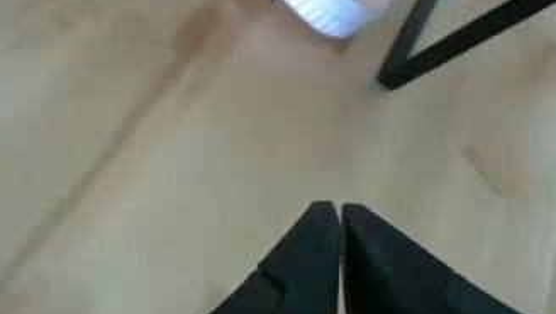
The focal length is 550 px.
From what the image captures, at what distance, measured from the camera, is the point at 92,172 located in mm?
186

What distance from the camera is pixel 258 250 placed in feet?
0.702

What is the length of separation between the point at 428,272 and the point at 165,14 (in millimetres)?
174

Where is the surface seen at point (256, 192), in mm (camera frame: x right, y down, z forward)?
(-8, 14, 220)

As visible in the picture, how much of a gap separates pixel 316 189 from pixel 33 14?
0.129 meters

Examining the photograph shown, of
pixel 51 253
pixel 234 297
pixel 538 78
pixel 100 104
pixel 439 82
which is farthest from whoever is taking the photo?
pixel 538 78

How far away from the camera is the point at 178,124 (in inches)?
8.22

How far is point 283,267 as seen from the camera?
0.076m

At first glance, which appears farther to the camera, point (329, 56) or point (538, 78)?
point (538, 78)

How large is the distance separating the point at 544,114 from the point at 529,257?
4.15 inches

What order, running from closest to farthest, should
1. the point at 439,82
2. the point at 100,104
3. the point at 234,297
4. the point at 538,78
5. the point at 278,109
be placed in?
the point at 234,297
the point at 100,104
the point at 278,109
the point at 439,82
the point at 538,78

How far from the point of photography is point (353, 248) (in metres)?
0.086

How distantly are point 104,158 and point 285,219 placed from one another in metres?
0.076

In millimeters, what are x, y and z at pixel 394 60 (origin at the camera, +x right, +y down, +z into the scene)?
(62, -51, 288)

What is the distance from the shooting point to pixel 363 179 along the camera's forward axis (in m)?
0.254

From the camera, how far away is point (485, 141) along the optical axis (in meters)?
0.314

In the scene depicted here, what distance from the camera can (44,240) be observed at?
173 mm

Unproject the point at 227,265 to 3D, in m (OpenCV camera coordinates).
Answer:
(-0.018, 0.040, 0.205)

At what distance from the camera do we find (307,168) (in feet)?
0.780

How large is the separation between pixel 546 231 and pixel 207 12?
0.237 meters

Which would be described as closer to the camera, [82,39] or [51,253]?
[51,253]

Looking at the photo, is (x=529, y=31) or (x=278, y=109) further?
(x=529, y=31)

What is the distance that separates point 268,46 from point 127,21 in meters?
0.064
